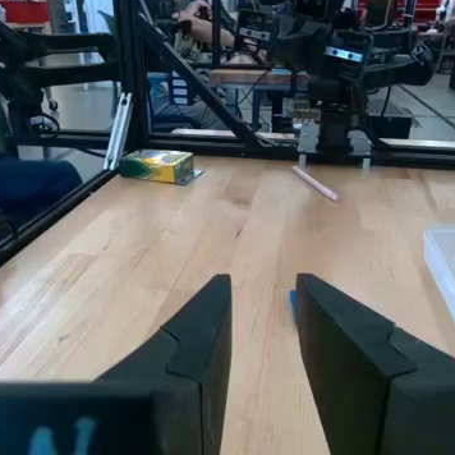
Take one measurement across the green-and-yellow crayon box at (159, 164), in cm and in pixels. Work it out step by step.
Actual size ≈ 11.8 cm
Endpoints: (121, 159), (193, 170)
Size in the image = sqrt((193 - 121)^2 + (170 - 159)^2) = 73 px
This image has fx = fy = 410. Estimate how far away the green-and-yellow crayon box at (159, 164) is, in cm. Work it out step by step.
Distance = focal length * actual size / size in the image = 410 * 11.8 / 73 = 66.3 cm
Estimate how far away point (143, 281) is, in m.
0.394
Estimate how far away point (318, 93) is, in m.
0.672
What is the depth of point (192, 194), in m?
0.591
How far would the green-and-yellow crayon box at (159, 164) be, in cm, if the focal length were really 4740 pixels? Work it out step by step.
Distance = focal length * actual size / size in the image = 4740 * 11.8 / 73 = 766.2 cm
